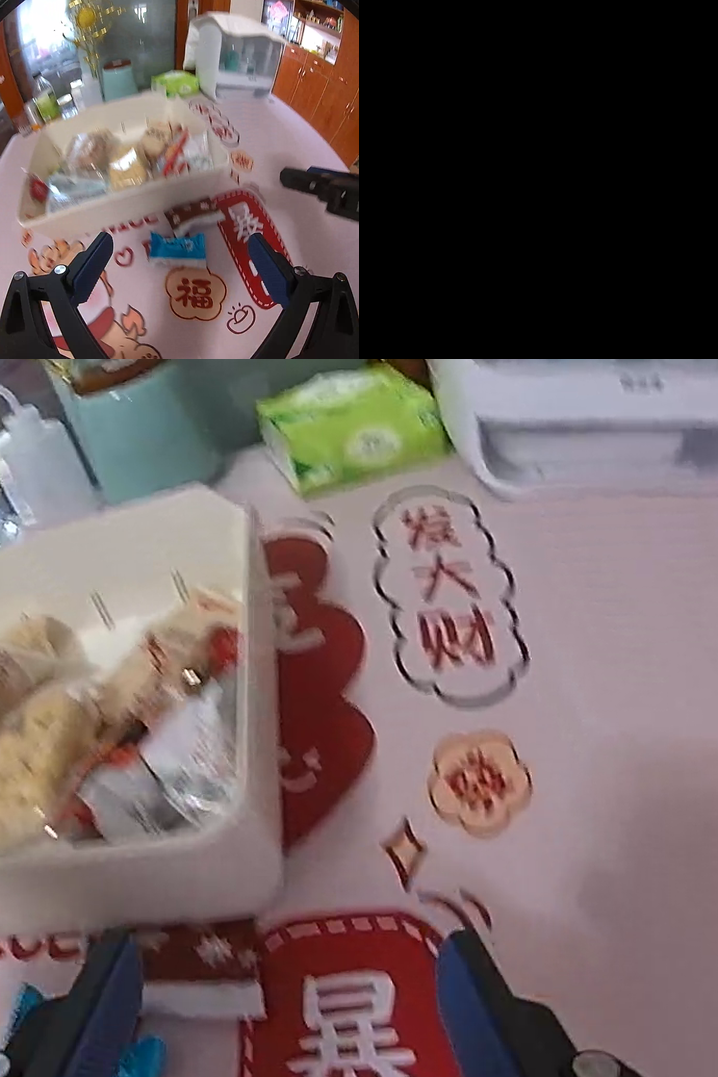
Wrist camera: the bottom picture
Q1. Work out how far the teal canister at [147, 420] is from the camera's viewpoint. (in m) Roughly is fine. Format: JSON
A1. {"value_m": 0.47}

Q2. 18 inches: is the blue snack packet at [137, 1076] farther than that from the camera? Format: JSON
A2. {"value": false}

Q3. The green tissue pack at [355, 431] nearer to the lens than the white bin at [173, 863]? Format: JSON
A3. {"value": false}

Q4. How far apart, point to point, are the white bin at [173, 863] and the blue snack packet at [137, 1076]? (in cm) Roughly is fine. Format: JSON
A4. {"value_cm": 10}

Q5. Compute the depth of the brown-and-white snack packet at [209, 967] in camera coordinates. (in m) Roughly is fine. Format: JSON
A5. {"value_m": 0.25}

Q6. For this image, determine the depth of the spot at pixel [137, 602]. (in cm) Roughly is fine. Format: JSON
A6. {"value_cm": 41}

